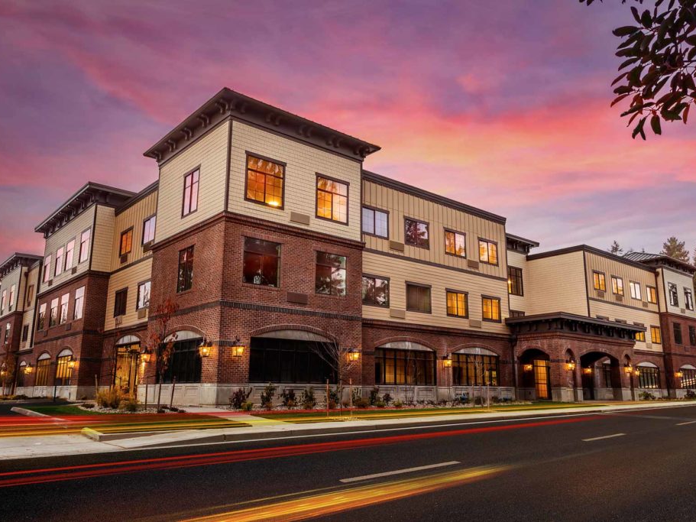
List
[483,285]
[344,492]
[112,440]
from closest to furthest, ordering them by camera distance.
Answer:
[344,492] → [112,440] → [483,285]

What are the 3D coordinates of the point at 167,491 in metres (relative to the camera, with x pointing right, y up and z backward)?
(-2.37, -3.02, -6.96)

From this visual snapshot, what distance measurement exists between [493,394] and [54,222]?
36800mm

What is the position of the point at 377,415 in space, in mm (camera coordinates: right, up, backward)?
(1146, -6090, -20873)

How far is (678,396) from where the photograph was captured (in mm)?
50714

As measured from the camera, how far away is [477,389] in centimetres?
3470

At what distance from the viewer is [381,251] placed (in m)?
31.4

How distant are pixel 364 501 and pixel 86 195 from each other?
3778cm

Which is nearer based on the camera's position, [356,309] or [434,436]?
[434,436]

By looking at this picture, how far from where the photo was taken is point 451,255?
3567 cm

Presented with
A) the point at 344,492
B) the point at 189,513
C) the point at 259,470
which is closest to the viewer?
the point at 189,513

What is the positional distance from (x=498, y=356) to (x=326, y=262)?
55.0ft

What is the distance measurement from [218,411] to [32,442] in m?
9.22

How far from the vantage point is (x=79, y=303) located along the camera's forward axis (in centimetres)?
3670

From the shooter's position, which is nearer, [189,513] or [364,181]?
[189,513]

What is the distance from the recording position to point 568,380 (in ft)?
114

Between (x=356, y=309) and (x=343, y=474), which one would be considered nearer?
(x=343, y=474)

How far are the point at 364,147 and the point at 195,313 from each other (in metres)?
12.9

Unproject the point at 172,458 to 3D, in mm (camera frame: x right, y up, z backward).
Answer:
(-3235, -3642, -9742)

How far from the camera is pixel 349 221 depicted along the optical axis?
1128 inches

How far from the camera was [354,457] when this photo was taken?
32.4 feet

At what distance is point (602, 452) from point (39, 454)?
36.8ft

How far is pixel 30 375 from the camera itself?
42900 millimetres
